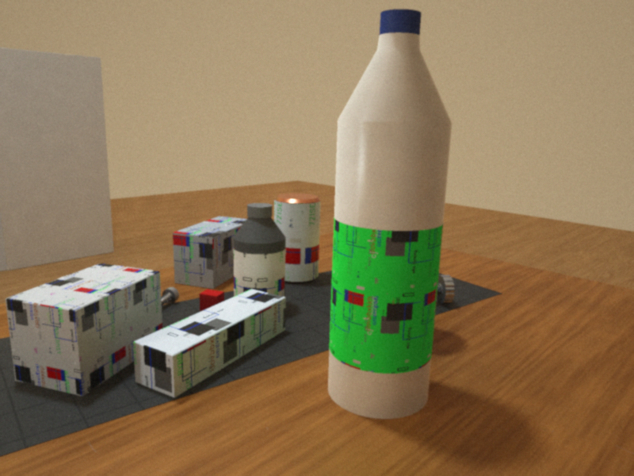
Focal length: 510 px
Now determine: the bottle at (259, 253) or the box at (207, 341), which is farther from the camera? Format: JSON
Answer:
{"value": "bottle"}
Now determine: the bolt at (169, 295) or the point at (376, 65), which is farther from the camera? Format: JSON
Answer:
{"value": "bolt at (169, 295)"}
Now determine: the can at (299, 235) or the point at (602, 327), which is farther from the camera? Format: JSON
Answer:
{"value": "can at (299, 235)"}
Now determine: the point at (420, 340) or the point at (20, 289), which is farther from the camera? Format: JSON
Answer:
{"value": "point at (20, 289)"}
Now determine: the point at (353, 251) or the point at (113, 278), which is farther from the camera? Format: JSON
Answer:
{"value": "point at (113, 278)"}
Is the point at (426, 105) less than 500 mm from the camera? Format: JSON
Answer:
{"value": true}
